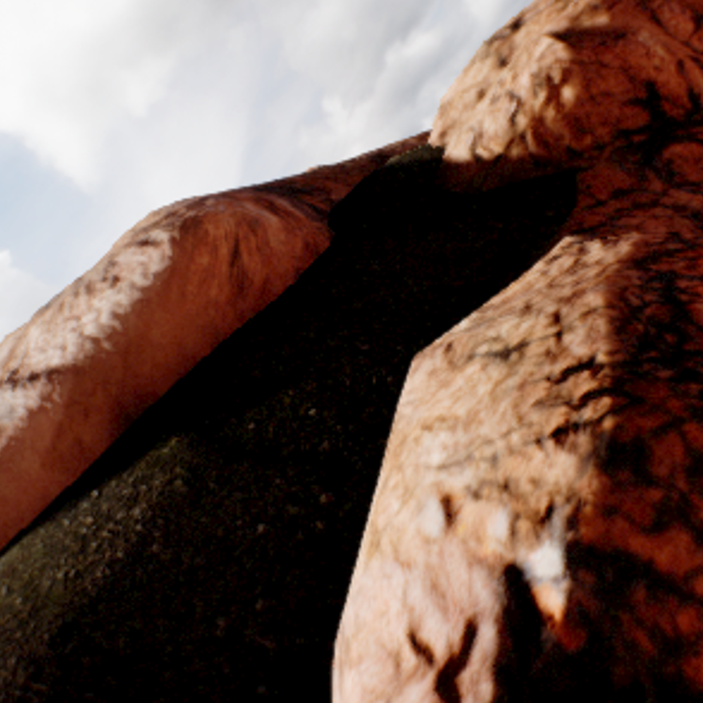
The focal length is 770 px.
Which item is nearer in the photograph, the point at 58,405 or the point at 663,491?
the point at 663,491

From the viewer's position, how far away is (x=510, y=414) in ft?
11.0

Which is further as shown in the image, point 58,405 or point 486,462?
point 58,405

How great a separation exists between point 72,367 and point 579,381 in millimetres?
4643

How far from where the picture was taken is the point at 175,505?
501cm

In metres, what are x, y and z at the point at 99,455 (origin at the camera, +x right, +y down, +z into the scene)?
(-1.98, 0.79, 6.06)

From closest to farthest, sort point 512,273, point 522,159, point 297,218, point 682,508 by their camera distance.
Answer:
point 682,508 → point 512,273 → point 522,159 → point 297,218

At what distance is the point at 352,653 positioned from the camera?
3.32 metres

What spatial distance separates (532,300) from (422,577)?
1.74 metres

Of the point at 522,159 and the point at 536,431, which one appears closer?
the point at 536,431

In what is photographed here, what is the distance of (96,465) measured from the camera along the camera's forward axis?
5938mm

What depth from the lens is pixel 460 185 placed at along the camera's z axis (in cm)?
723

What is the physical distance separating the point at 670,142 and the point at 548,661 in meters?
5.15

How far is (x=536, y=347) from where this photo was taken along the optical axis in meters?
3.63

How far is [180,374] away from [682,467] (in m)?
4.50

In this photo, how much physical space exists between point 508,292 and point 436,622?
2337 millimetres

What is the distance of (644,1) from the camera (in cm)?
715

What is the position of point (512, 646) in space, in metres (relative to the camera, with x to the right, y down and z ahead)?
(0.55, 0.99, 2.67)

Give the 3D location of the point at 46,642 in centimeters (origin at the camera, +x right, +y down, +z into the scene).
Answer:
(-175, 165, 452)

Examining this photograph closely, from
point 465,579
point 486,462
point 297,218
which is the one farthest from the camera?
point 297,218

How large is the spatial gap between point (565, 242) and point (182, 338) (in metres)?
3.23

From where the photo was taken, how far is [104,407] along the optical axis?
618 centimetres

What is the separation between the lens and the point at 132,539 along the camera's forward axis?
491cm
